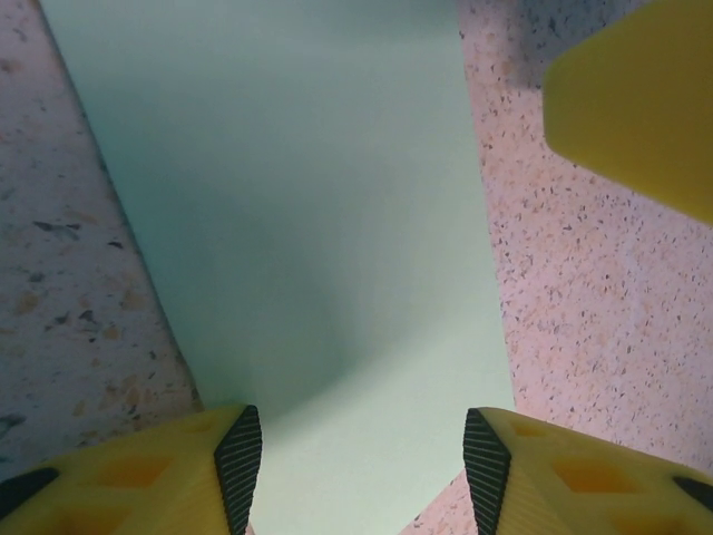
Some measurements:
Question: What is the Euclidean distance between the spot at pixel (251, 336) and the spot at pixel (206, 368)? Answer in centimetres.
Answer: Somewhere around 1.2 centimetres.

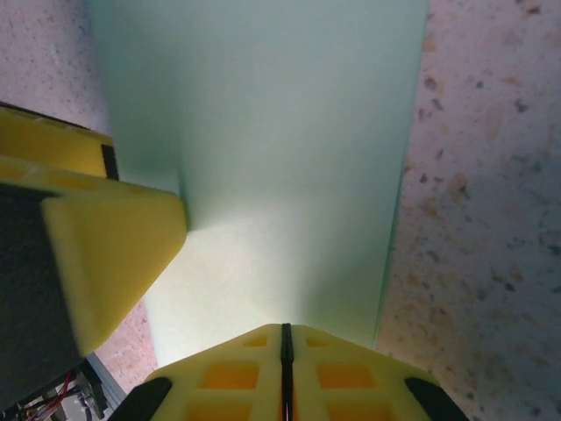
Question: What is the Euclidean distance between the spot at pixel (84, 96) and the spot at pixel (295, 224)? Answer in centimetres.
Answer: Somewhere around 13.9 centimetres.

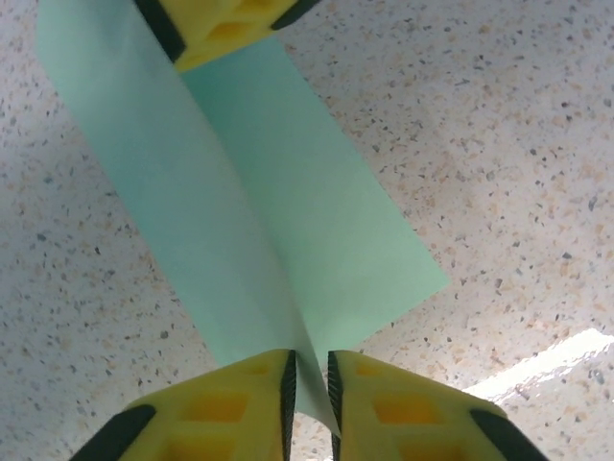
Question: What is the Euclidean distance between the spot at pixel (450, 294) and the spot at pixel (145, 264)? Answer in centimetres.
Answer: Somewhere around 12.6 centimetres.

